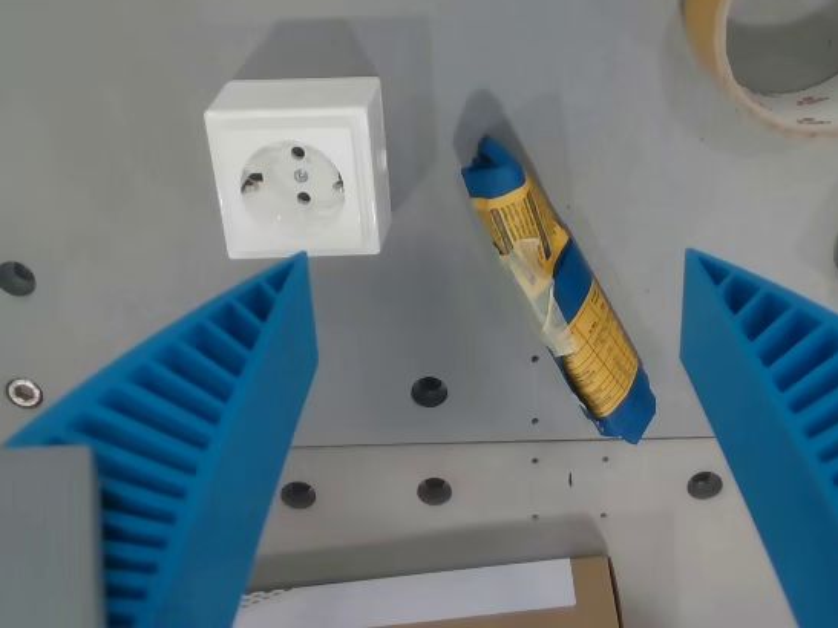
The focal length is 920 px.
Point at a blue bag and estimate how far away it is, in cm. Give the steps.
Pixel: (556, 291)
Endpoints: (477, 148), (641, 435)
Apparent size = √((641 - 477)² + (435 - 148)²) = 331 px
Real size ≈ 15.3 cm
Depth = focal length × real size / apparent size = 920 × 15.3 / 331 = 42.5 cm
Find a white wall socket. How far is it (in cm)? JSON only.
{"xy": [299, 169], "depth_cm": 37.0}
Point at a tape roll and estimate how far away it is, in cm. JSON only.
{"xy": [820, 8], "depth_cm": 37.9}
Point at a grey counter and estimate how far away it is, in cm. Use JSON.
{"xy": [138, 31], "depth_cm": 37.5}
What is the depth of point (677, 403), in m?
0.459
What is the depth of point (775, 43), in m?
0.384
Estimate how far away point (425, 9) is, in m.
0.374
